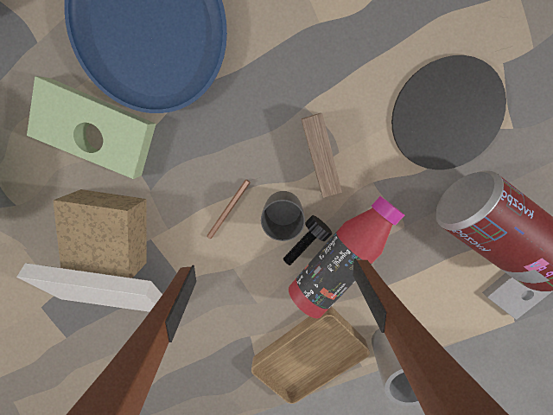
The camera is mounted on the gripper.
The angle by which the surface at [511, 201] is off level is 32 degrees.
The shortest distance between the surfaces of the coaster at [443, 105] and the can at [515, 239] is 12 mm.
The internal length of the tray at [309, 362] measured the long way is 132 mm.
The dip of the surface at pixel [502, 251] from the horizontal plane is 36 degrees.
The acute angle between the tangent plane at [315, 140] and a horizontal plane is 0 degrees.
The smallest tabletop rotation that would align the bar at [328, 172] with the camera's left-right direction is 73 degrees.
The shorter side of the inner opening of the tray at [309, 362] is 78 mm.
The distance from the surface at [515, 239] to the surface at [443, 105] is 136 mm.
